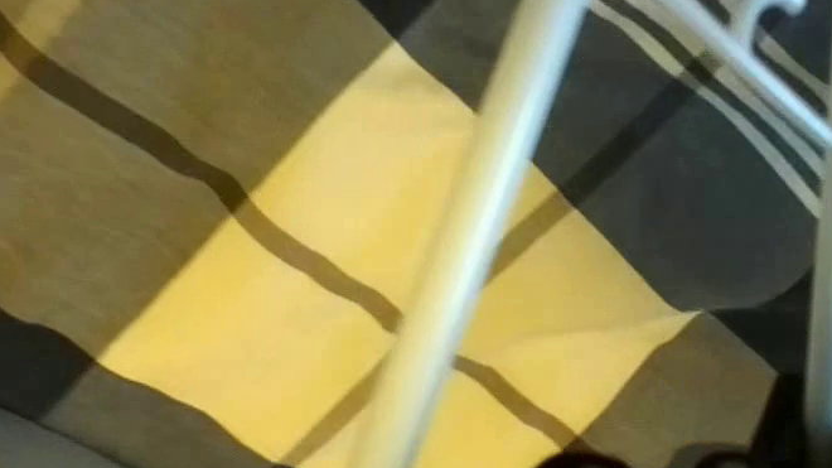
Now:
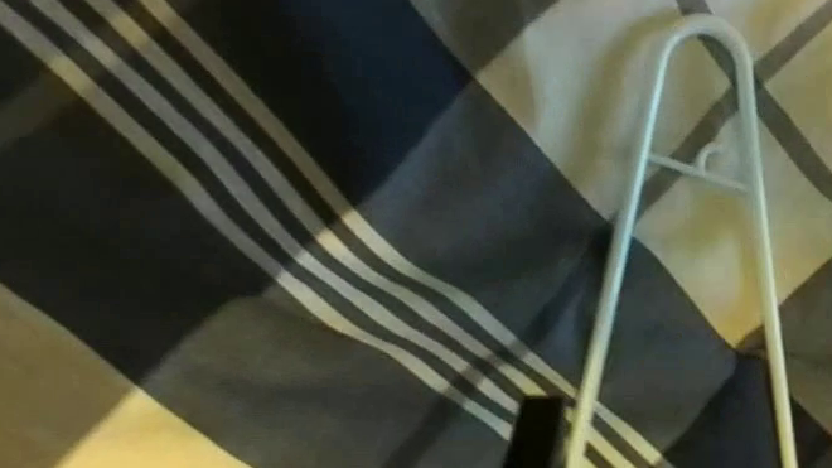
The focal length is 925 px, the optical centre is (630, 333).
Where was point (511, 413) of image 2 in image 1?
[744, 101]
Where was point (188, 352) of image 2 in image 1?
[438, 12]
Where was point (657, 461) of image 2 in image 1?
out of view
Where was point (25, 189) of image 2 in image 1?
out of view
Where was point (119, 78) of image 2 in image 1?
out of view
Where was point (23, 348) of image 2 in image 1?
out of view
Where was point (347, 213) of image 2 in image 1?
out of view
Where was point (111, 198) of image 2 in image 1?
out of view
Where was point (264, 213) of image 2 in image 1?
out of view
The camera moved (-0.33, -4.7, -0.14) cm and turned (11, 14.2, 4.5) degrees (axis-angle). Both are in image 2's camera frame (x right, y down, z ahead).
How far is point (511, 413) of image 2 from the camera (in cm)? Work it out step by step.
Match in image 1: (744, 101)
Lens distortion: small
Without the rotation = (744, 101) rotated by (-11, -14.2, -4.5) degrees = (502, 285)
Shift in y = 285 - 413 = -128 px
Pixels from centre = 285 - 333 = -48 px
Depth = (focal length * move down - pixels from centre * move ahead) / shift = (925 * (-4.7) - (-48) * (-0.14)) / (-128) = (-4347.5 - 6.72) / (-128) = -4354.22 / (-128) = 34.0 cm
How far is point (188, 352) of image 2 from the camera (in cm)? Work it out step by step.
Match in image 1: (438, 12)
Lens distortion: small
Without the rotation = (438, 12) rotated by (-11, -14.2, -4.5) degrees = (176, 208)
Shift in y = 208 - 352 = -144 px
Pixels from centre = 208 - 333 = -125 px
Depth = (focal length * move down - pixels from centre * move ahead) / shift = (925 * (-4.7) - (-125) * (-0.14)) / (-144) = (-4347.5 - 17.5) / (-144) = -4365 / (-144) = 30.3 cm
